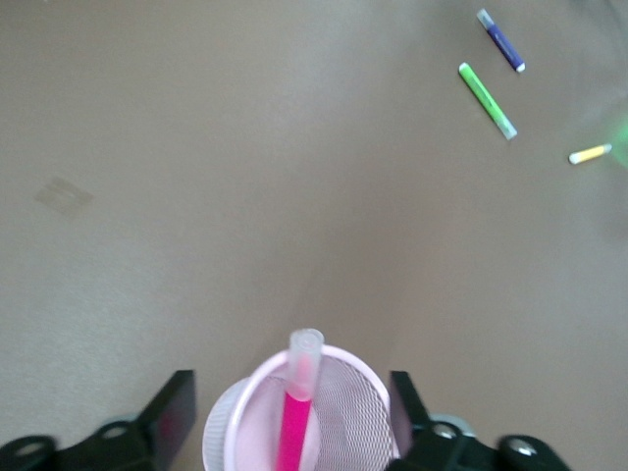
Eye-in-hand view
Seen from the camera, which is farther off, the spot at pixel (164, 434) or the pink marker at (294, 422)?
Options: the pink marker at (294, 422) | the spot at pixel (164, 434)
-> the pink marker at (294, 422)
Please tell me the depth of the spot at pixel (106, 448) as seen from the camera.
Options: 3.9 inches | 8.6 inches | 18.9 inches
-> 3.9 inches
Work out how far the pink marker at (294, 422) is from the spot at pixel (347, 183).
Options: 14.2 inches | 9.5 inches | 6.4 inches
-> 9.5 inches
